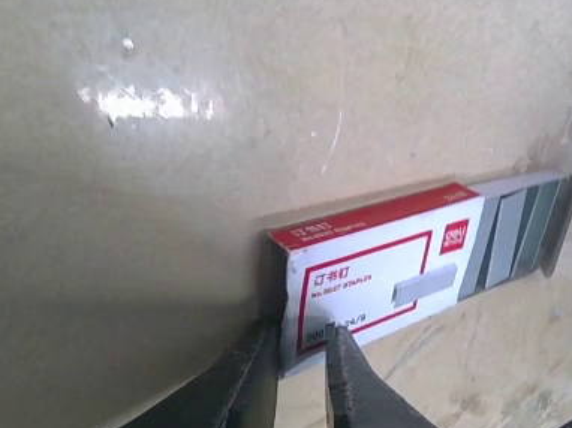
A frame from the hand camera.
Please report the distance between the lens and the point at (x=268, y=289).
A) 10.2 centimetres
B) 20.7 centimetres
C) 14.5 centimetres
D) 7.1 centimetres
C)
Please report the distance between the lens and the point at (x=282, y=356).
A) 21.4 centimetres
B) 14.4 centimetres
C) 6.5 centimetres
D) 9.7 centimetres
B)
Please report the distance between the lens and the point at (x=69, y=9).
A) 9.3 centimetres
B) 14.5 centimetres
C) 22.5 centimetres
A)
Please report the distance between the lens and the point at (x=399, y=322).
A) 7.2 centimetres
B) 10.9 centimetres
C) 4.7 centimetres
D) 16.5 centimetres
D)
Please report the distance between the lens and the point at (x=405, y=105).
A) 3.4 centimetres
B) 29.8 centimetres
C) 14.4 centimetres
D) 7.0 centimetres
C)
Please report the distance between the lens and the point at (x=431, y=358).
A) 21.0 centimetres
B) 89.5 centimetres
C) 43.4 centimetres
A)
